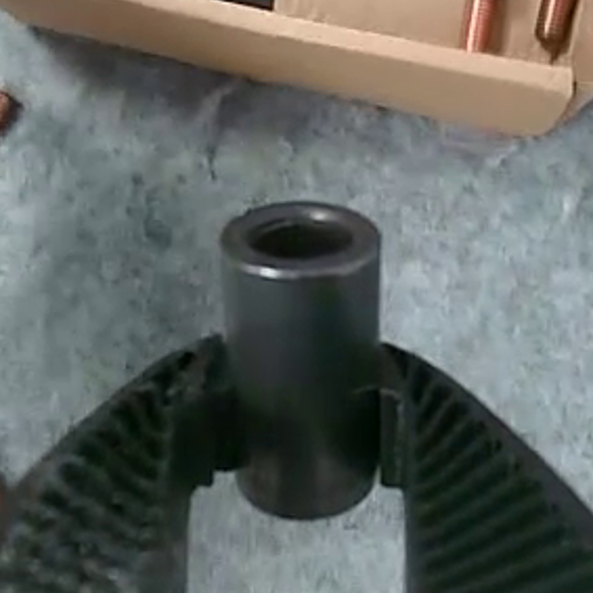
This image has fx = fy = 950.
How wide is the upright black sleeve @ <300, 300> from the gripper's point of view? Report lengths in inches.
0.8 in
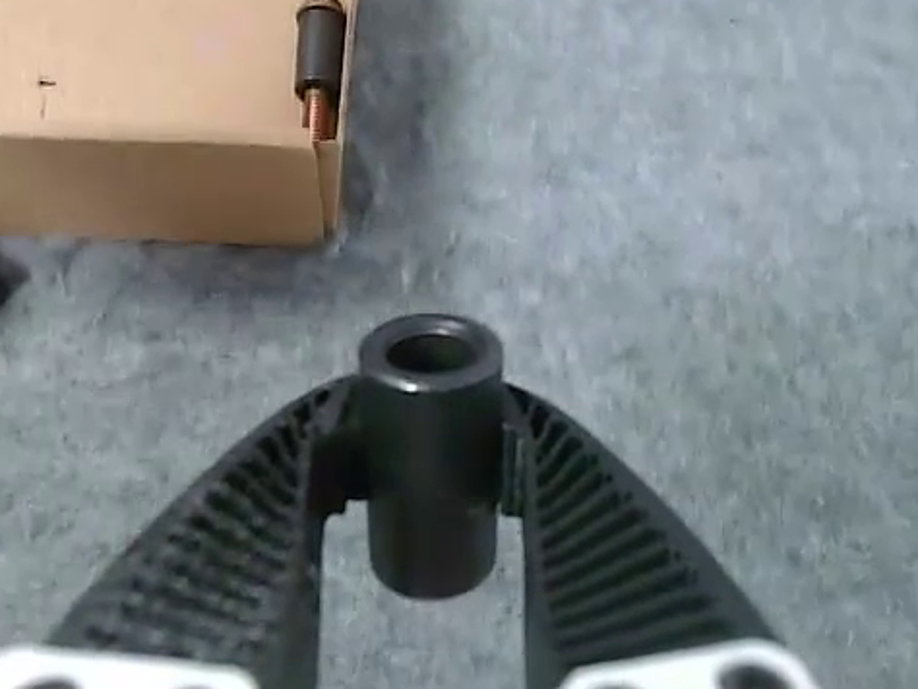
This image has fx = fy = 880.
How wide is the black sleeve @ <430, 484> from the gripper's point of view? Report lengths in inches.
0.8 in
